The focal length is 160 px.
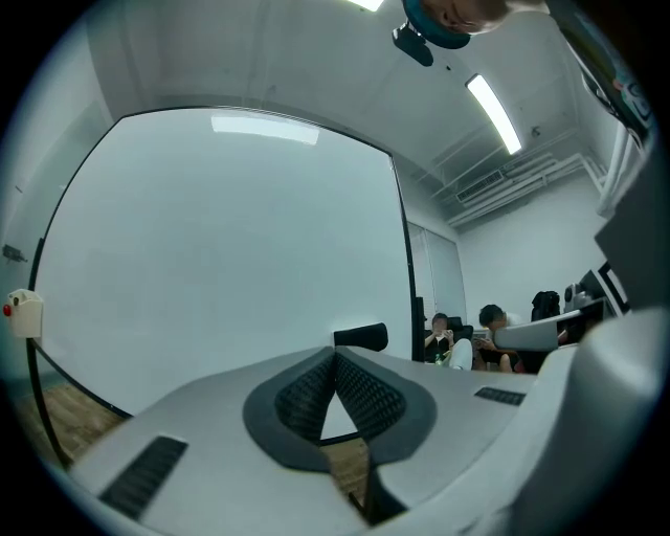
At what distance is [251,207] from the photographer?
0.291 meters

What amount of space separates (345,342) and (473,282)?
339.9 centimetres

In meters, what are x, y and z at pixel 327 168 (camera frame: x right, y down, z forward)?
(-0.019, -0.272, 0.393)

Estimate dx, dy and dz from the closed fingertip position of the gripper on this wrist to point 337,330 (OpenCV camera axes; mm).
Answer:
(-1, 69, 180)

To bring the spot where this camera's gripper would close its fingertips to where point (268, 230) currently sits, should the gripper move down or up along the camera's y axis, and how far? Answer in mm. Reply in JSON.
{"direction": "up", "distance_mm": 124}

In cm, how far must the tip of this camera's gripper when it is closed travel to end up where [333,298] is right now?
19.5

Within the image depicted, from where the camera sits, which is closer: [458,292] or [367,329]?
[367,329]

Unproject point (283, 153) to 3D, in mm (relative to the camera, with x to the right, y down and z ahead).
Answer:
(-135, -301, 355)

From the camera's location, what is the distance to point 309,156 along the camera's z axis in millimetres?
383

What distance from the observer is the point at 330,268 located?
320 millimetres

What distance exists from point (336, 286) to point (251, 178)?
0.307 m

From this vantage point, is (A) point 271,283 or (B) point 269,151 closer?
(A) point 271,283

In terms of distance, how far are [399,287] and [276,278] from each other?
28.6 centimetres

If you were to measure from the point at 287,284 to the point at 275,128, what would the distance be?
474 millimetres

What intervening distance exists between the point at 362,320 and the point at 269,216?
11.37 inches

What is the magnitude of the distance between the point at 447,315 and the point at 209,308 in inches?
112.63

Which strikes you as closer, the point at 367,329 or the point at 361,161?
the point at 367,329

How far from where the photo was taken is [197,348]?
0.197 metres

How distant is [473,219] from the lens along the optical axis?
8.356 feet

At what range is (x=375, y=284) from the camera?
350mm

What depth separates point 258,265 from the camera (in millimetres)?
270

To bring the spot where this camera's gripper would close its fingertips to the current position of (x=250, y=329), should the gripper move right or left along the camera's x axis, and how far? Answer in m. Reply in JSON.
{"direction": "left", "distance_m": 0.149}

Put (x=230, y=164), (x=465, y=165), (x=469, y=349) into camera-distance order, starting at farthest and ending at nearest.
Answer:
(x=465, y=165)
(x=469, y=349)
(x=230, y=164)

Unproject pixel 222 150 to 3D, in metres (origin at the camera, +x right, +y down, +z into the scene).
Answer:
(-0.282, -0.295, 0.295)

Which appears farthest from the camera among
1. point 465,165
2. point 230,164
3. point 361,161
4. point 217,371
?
point 465,165

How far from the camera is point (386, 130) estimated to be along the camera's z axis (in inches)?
70.46

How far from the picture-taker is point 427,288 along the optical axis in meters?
2.057
